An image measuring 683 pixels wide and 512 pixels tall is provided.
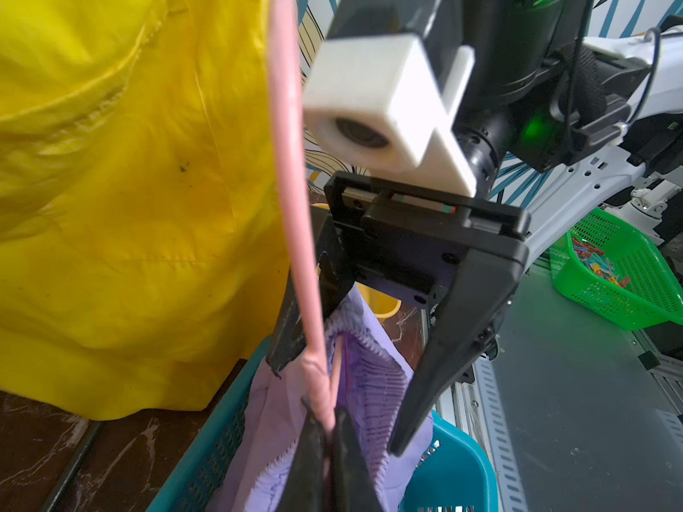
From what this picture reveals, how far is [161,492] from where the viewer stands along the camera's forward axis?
0.651ft

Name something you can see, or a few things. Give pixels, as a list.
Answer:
- pink hanger [293,199]

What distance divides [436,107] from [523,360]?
599 millimetres

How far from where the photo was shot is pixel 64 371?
257mm

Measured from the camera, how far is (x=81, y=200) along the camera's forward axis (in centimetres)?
20.2

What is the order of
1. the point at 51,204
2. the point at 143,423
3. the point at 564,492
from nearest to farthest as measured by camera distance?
the point at 51,204
the point at 143,423
the point at 564,492

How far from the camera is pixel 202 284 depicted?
0.229m

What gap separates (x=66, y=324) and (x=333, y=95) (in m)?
0.294

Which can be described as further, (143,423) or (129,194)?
(143,423)

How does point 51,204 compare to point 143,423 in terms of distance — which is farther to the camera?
point 143,423

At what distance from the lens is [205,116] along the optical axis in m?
0.164

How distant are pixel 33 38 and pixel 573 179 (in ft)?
1.607

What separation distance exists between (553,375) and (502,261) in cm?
57.5

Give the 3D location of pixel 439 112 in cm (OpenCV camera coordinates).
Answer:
(2.8, -4.0, 8.6)

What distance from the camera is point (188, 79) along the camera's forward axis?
15.3 cm

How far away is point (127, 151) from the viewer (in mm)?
182

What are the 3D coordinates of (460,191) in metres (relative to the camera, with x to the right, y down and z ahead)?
(0.054, -0.028, 0.133)

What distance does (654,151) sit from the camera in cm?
33.0
